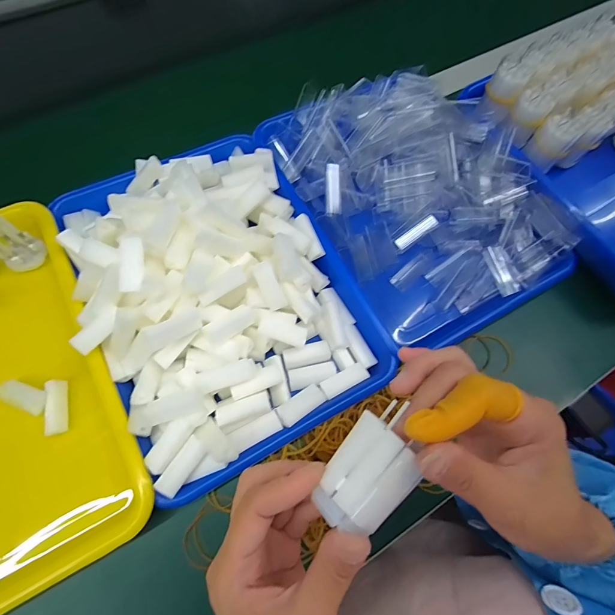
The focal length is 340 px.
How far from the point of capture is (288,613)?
171mm

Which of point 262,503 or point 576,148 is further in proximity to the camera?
point 576,148

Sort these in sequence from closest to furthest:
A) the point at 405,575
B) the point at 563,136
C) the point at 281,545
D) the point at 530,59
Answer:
the point at 281,545
the point at 405,575
the point at 563,136
the point at 530,59

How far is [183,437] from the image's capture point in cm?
28.0

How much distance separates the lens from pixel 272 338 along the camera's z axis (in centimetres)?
31.8

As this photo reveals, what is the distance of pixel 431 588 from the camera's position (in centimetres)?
25.8

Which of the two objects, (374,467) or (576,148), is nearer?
(374,467)

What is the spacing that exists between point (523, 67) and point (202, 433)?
517mm

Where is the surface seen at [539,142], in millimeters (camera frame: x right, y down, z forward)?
(260, -185, 388)

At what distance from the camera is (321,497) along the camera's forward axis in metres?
0.175

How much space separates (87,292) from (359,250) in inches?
10.45

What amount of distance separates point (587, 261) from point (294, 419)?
1.187 feet

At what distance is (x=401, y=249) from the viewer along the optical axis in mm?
376

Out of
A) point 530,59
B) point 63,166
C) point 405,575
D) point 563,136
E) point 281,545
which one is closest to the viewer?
point 281,545

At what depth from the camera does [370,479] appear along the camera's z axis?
0.173m

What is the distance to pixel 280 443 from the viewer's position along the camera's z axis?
0.298m

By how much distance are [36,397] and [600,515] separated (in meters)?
0.432

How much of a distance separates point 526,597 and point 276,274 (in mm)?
290

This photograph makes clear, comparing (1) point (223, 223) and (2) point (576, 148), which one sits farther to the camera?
(2) point (576, 148)

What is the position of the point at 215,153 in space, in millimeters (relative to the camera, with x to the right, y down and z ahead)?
(-109, -183, 408)

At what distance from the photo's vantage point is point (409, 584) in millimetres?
277

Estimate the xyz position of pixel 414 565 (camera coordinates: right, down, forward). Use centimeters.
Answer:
(9.2, 22.2, 29.6)

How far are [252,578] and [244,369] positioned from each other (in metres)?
0.151
